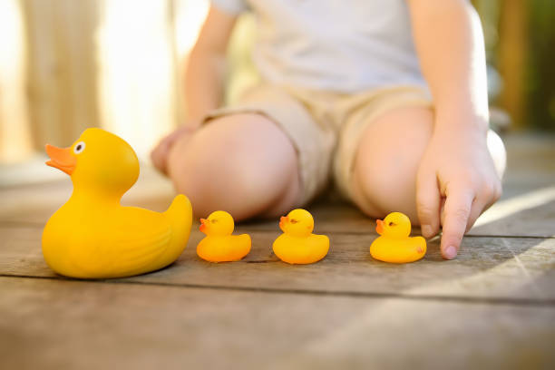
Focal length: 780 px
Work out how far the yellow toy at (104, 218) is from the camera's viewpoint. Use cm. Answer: Maybe 52.9 cm.
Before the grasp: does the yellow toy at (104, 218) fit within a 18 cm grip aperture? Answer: Yes
